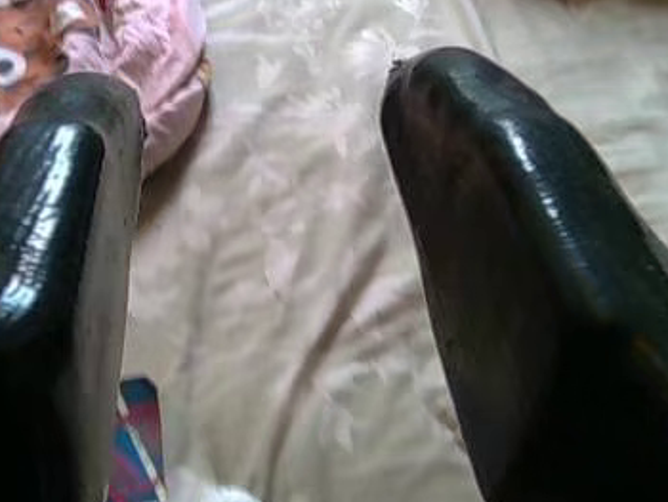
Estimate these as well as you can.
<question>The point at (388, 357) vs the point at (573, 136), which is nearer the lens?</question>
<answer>the point at (573, 136)</answer>
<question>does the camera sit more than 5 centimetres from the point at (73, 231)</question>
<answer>yes</answer>
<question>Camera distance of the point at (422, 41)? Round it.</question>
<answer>73 centimetres</answer>
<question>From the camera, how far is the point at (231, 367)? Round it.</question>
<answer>47 centimetres</answer>
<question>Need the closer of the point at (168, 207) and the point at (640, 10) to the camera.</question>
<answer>the point at (168, 207)</answer>
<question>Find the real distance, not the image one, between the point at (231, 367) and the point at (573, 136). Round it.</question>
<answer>42 centimetres</answer>
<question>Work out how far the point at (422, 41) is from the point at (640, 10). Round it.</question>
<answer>24 centimetres</answer>
